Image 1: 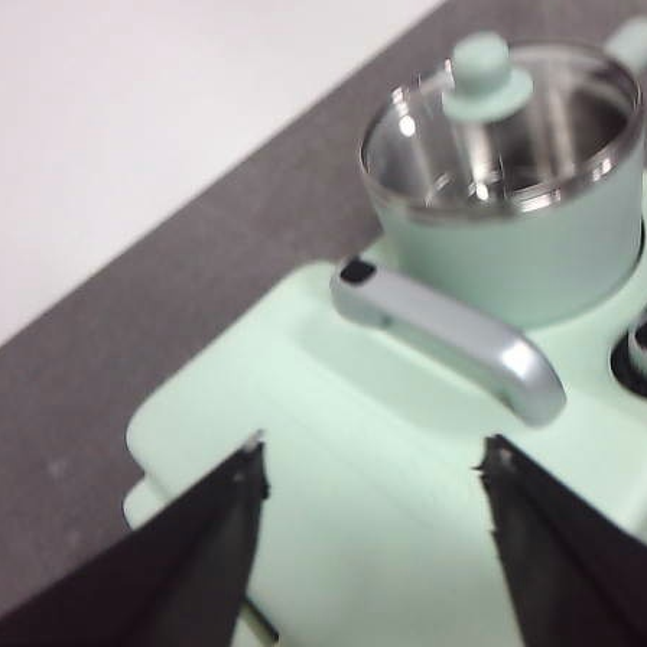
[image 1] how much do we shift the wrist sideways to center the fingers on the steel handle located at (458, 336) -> 1.4 inches right.
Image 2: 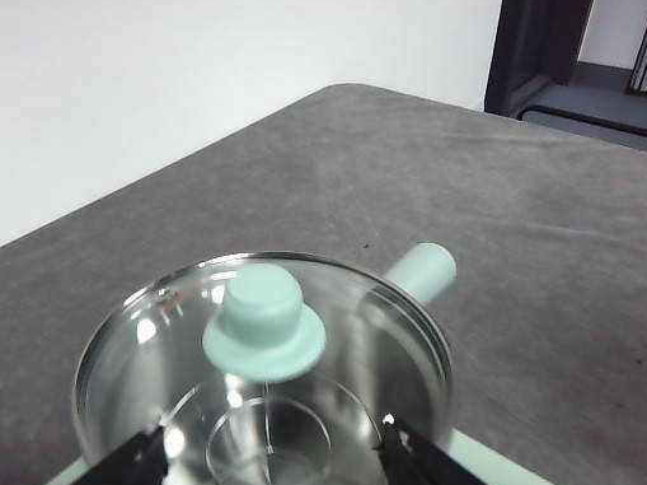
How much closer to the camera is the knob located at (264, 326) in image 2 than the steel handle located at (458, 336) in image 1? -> 3.0 inches.
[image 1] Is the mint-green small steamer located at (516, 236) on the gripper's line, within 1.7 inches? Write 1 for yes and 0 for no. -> 0
